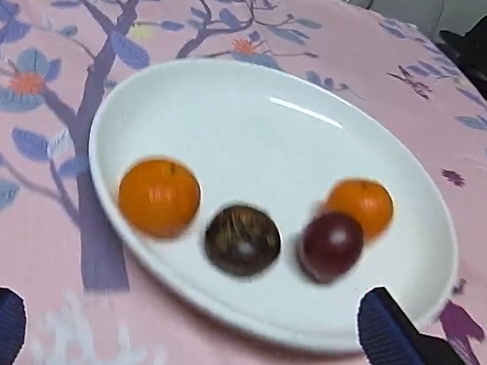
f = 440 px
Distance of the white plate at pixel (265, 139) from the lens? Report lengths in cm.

33.6 cm.

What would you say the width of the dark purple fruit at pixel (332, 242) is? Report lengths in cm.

4.0 cm.

